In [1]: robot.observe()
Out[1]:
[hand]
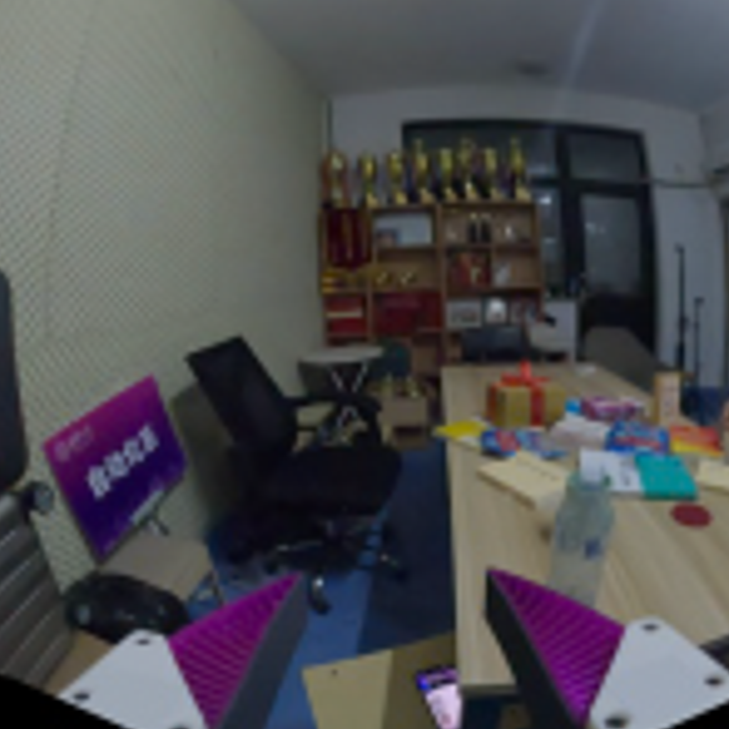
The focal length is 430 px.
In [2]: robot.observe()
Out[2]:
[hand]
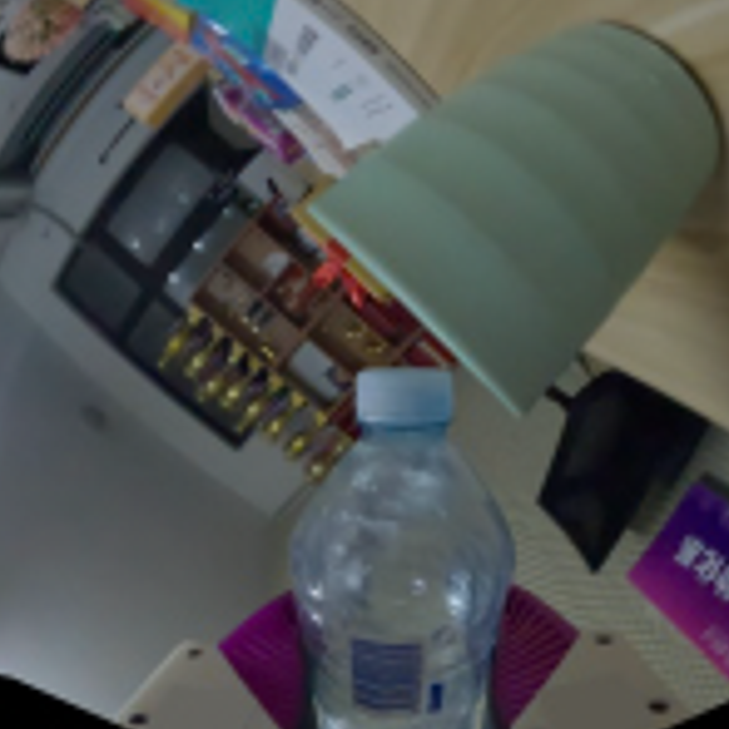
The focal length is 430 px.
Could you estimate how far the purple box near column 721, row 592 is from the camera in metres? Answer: 0.79 m or so.
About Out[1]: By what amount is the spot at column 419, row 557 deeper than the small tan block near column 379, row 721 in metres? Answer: The gap is 1.19 m.
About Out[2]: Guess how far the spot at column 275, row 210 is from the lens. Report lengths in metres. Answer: The camera is 2.94 m from the spot at column 275, row 210.
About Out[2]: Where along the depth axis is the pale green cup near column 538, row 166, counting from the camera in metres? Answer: 0.08 m.
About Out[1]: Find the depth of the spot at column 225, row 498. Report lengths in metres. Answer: About 2.08 m.
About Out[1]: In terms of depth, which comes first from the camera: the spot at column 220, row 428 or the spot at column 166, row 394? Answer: I'd say the spot at column 166, row 394.
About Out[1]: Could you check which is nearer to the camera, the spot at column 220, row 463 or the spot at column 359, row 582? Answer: It looks like the spot at column 359, row 582 is nearer.
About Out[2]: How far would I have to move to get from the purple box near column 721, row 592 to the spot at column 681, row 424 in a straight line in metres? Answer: roughly 0.55 m
